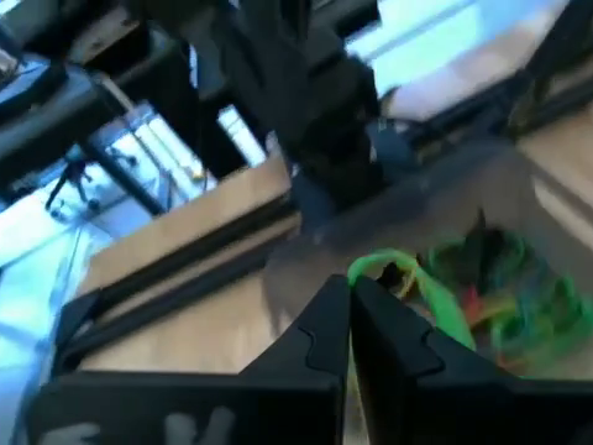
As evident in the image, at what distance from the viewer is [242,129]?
2.204ft

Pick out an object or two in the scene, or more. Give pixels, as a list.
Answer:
- green rubber band (391,268)

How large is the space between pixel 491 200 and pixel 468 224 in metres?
0.024

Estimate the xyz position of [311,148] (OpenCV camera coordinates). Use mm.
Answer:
(12, -58, 317)

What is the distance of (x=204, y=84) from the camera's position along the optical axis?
1.996ft

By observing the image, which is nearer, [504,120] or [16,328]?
[504,120]

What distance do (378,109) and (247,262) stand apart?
190mm

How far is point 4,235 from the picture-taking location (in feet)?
9.931

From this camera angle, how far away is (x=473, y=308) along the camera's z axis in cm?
24.8

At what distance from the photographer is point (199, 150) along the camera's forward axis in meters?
0.676

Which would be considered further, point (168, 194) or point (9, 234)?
point (9, 234)

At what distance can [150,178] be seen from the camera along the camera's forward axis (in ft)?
7.681

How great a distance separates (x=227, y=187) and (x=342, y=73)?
0.865ft

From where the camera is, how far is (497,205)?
296 mm

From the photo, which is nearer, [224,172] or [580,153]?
[580,153]

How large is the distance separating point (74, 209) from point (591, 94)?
3008 mm

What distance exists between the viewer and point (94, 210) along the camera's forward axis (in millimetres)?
2648

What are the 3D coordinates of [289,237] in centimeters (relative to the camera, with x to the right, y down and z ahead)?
(-0.7, 1.5, 39.6)
